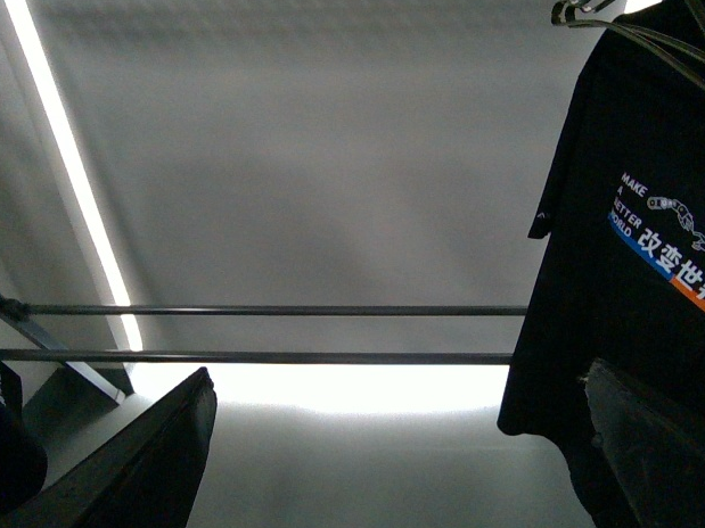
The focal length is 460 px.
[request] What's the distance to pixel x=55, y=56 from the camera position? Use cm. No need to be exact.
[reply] 114 cm
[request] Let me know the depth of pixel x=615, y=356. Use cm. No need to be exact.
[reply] 66 cm
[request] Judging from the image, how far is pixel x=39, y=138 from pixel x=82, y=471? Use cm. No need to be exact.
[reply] 141 cm
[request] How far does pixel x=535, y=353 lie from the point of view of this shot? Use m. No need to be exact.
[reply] 0.79 m
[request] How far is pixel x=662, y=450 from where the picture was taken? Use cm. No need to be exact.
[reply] 8 cm
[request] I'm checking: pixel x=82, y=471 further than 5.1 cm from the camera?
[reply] yes
